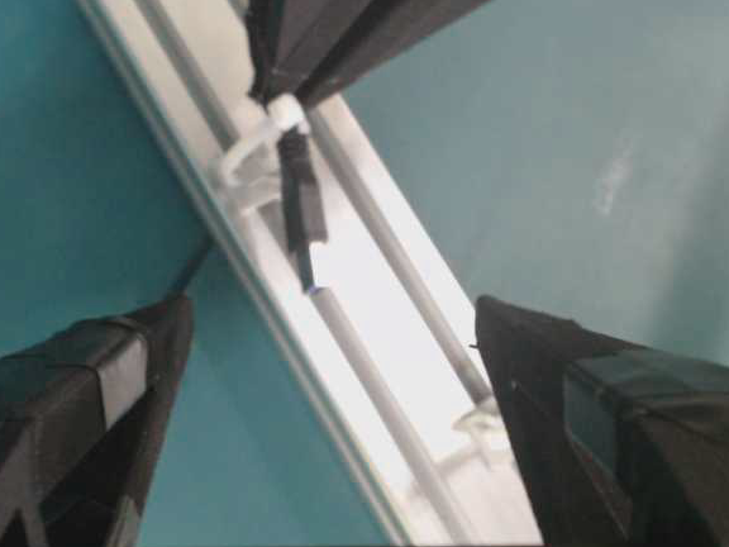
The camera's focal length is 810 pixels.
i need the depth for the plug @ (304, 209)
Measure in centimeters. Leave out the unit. 21.6
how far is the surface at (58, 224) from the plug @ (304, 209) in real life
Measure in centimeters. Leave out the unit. 9.7
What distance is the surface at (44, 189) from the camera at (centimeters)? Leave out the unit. 26.6
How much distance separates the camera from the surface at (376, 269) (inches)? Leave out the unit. 10.0
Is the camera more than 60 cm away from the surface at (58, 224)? no
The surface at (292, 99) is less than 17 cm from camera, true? no
